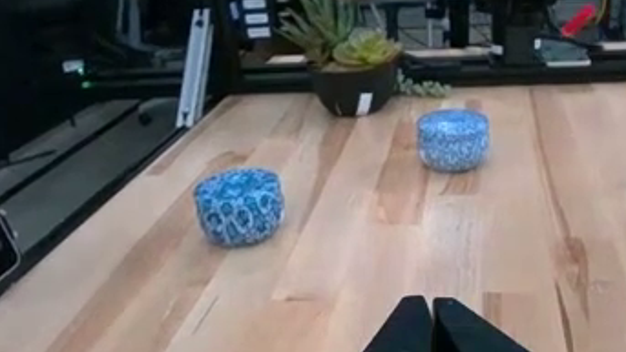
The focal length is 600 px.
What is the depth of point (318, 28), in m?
0.65
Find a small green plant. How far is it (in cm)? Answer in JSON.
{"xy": [316, 28], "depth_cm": 65.2}
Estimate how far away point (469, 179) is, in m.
0.49
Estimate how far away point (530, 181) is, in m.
0.48
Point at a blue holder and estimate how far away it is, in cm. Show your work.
Position in the image: (238, 197)
Endpoints: (200, 217), (281, 196)
Size in pixels = √((281 - 200)² + (217 - 196)²) = 84 px
Physical size ≈ 5.8 cm
Distance = focal length · physical size / size in pixels = 600 · 5.8 / 84 = 41.4 cm
